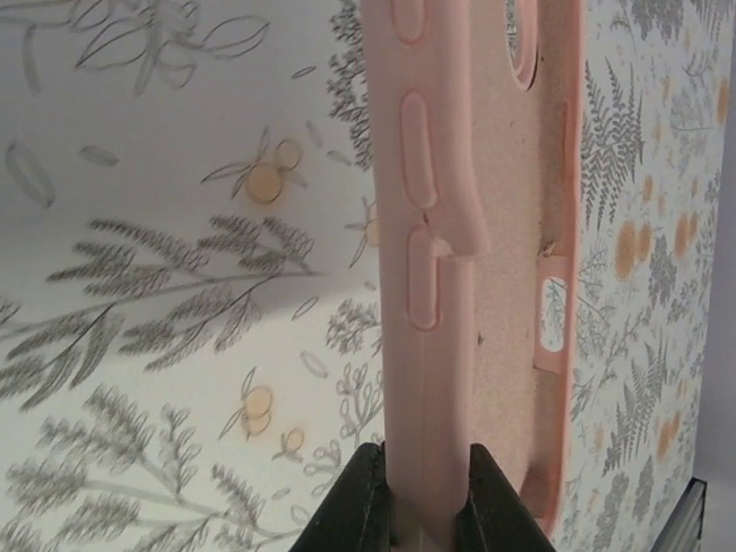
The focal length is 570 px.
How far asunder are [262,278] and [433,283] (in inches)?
3.86

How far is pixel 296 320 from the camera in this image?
0.168 m

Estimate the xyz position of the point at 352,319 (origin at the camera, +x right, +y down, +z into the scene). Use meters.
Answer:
(-0.005, 0.014, 0.185)

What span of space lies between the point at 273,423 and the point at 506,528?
114mm

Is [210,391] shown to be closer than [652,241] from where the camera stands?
Yes

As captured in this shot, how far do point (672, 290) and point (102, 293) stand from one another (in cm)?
47.8

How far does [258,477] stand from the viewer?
0.166 m

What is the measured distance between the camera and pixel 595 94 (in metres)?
0.307

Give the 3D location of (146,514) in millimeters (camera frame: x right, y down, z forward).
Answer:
(-53, 57, 141)

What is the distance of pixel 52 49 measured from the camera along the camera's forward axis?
113 millimetres

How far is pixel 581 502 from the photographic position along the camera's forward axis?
1.219 ft

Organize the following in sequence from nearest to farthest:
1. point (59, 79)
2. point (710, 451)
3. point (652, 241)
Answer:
point (59, 79) < point (652, 241) < point (710, 451)

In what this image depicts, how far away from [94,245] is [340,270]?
0.074m

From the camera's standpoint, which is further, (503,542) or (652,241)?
(652,241)

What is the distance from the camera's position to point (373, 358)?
0.196 m

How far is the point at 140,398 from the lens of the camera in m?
0.136

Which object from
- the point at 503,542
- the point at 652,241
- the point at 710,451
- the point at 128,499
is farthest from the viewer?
the point at 710,451

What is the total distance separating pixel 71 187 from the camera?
0.119 m

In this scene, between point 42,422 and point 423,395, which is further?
point 42,422

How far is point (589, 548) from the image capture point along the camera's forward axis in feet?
1.299

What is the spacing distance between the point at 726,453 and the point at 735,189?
0.330 m

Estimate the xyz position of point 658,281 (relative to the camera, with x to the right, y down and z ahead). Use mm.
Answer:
(238, 5, 447)
